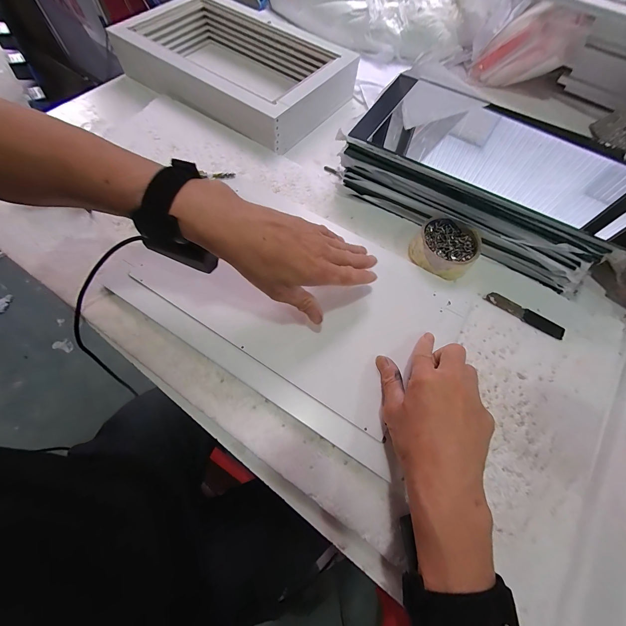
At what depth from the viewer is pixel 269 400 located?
0.320m

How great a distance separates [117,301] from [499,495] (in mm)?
499

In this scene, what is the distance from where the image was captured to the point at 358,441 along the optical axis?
0.970ft

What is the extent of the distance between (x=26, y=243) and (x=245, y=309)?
34.7cm

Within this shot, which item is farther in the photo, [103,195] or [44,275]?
[44,275]

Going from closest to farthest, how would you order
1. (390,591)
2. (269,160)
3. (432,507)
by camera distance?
1. (432,507)
2. (390,591)
3. (269,160)

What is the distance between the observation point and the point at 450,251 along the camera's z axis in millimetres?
390

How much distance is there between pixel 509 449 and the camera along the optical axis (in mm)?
311

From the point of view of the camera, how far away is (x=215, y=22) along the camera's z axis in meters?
0.648

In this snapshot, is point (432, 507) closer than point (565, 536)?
Yes

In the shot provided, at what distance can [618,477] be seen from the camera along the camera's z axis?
0.299 metres

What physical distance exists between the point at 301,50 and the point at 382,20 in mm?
195

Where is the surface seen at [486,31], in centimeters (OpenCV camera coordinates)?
(38.0, -61.8, 61.7)

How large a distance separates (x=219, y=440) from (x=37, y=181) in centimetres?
28.6

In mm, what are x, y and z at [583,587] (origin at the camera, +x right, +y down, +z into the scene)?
(256, 260, 266)

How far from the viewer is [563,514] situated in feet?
0.939

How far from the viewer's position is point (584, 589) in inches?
10.47

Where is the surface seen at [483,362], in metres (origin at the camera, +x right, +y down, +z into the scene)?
(0.213, 0.062, 0.351)

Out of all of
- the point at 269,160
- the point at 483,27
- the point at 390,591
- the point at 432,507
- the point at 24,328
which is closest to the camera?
the point at 432,507

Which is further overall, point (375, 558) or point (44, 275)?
point (44, 275)

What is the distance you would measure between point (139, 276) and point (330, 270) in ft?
0.864

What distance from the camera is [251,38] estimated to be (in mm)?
632

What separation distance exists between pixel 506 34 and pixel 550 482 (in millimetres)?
853
